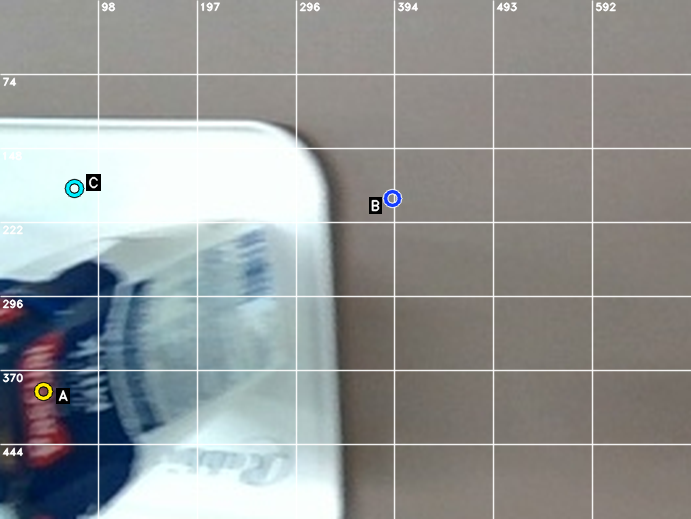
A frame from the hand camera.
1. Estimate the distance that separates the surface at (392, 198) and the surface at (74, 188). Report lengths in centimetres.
15.7
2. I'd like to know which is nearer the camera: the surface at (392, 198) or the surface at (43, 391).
surface at (43, 391)
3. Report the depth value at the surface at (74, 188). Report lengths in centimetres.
50.9
